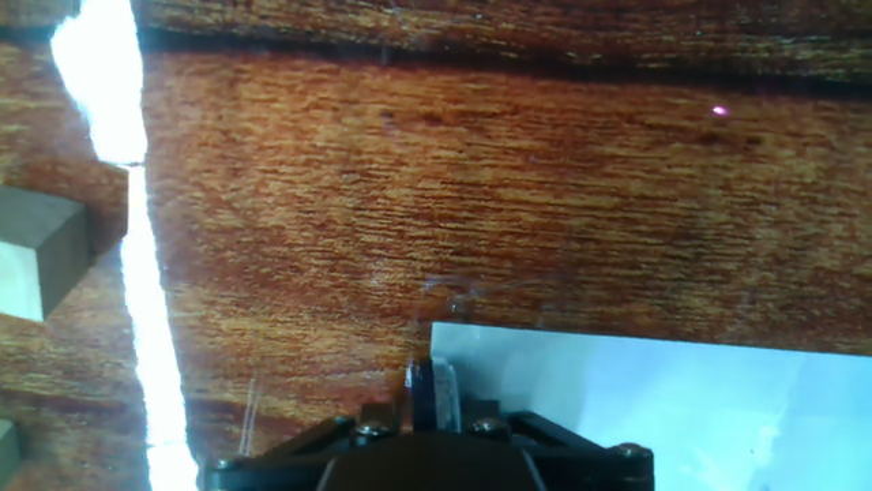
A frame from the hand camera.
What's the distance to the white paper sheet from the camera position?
I'd estimate 258 millimetres.
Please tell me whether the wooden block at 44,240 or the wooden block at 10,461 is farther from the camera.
The wooden block at 10,461, by depth.
